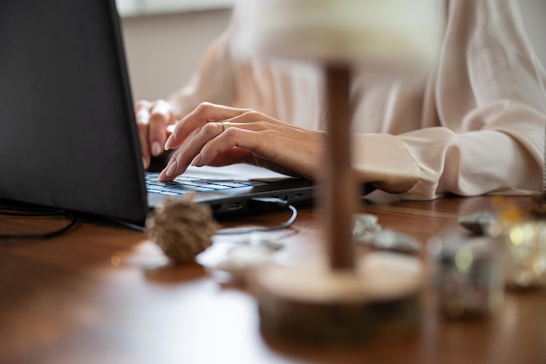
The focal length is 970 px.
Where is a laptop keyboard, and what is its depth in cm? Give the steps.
Location: (193, 184)
Opposite edges: (146, 185), (264, 183)
Span in the image = √((264 - 146)² + (185 - 183)²) = 118 px
Real span ≈ 14.6 cm
Depth = focal length · real span / span in the image = 970 · 14.6 / 118 = 120.0 cm
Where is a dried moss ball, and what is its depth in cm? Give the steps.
Location: (181, 229)
Opposite edges: (146, 224), (214, 232)
Span in the image = √((214 - 146)² + (232 - 224)²) = 68 px
Real span ≈ 6.4 cm
Depth = focal length · real span / span in the image = 970 · 6.4 / 68 = 91.3 cm
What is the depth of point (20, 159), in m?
1.160
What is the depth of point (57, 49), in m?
1.052
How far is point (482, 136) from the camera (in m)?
1.340
